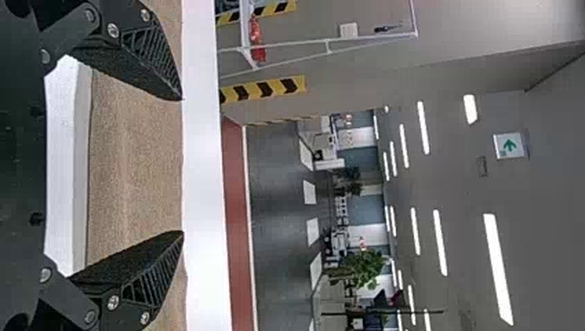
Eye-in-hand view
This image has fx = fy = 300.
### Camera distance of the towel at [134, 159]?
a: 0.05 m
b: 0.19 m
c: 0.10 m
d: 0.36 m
d

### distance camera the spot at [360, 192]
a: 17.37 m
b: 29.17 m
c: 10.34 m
c

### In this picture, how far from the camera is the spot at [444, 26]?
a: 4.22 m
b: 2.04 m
b

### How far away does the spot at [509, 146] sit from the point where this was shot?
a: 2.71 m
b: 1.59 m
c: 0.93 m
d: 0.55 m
a

